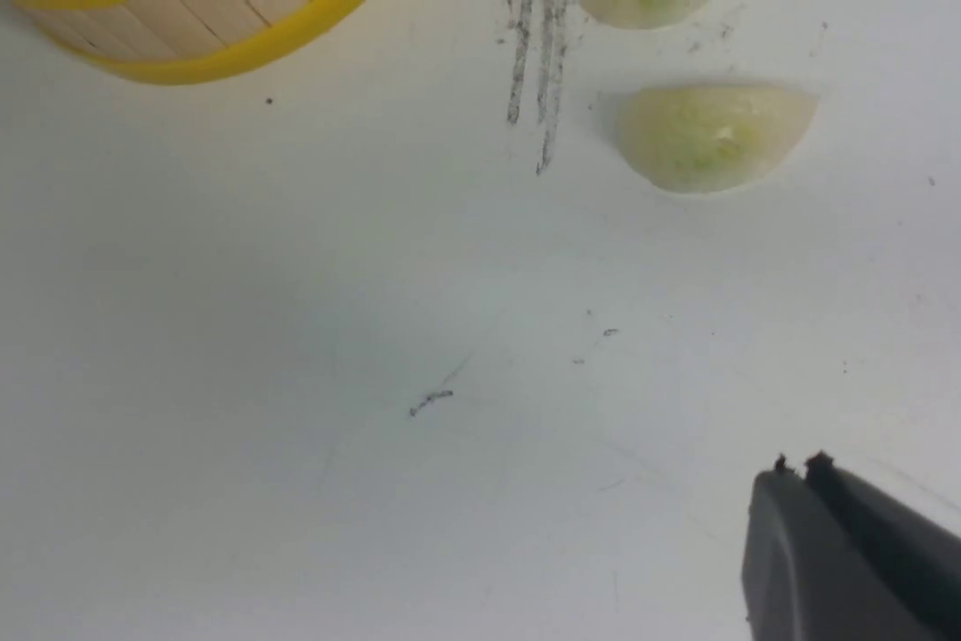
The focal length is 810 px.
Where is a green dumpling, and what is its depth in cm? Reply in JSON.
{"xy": [711, 134], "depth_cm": 22.8}
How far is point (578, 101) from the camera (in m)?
0.26
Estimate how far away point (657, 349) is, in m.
0.24
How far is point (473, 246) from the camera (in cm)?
26.0
